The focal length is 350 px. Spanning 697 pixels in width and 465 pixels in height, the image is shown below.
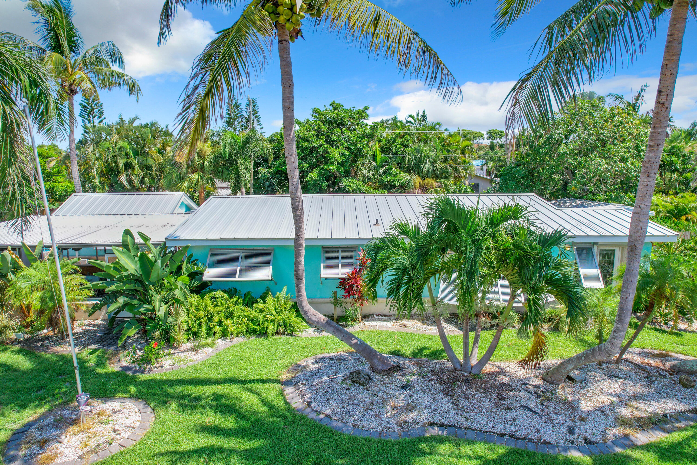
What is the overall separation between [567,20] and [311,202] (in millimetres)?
9034

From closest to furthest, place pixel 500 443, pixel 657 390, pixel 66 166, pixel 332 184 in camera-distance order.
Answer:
pixel 500 443
pixel 657 390
pixel 332 184
pixel 66 166

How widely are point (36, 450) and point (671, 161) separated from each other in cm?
2662

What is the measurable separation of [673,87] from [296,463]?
7.29 meters

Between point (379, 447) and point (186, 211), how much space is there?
1371cm

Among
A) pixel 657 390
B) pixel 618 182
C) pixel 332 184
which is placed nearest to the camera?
pixel 657 390

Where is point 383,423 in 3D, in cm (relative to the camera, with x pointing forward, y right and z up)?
(555, 56, -303)

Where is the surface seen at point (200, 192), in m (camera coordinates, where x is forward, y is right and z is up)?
(24.19, -10.24, 2.74)

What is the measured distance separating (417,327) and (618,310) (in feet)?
17.6

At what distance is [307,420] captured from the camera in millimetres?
5648

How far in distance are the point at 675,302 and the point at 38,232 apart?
17.8 metres

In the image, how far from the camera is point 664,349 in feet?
26.8

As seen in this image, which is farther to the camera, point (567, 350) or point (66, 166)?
point (66, 166)

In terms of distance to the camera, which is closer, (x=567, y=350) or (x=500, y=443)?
(x=500, y=443)

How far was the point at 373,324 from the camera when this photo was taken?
10.2 metres

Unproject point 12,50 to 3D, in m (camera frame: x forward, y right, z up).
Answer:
(5.39, -5.17, 2.80)

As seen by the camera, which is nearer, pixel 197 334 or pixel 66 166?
pixel 197 334

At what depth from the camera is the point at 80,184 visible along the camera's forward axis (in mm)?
18922

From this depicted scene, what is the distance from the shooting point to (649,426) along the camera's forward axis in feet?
17.7

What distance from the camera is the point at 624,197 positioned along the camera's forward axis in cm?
1516

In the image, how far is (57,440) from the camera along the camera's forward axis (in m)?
5.22

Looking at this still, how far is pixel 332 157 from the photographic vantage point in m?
20.6

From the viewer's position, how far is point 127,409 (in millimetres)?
6020
